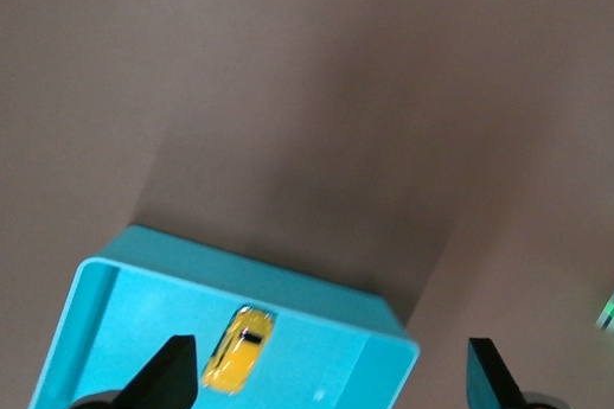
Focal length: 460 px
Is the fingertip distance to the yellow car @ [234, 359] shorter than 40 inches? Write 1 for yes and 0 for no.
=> 1
